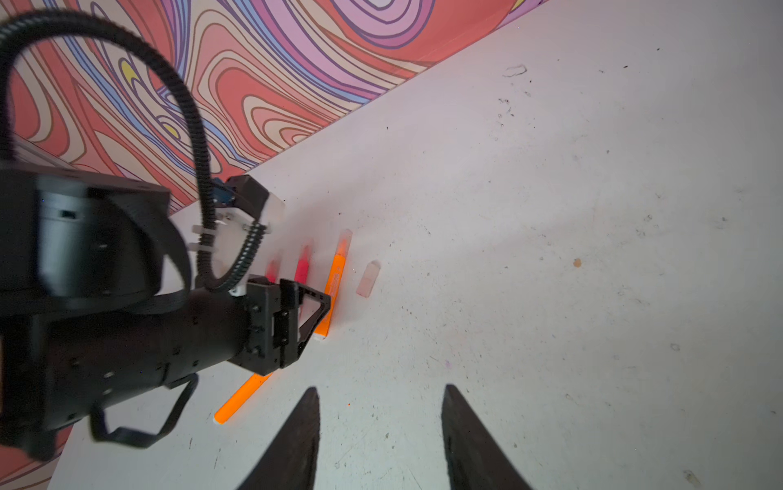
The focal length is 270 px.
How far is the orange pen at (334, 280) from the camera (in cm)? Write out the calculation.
Physical size ~ 13.5 cm
Edge pixels: (321, 335), (347, 229)
Size in pixels = sqrt((347 - 321)**2 + (335 - 229)**2) = 109 px
Distance from the camera = focal length * physical size / size in pixels = 270 * 13.5 / 109 = 33.4 cm
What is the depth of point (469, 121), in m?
0.370
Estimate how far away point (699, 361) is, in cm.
17.9
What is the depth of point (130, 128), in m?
0.559
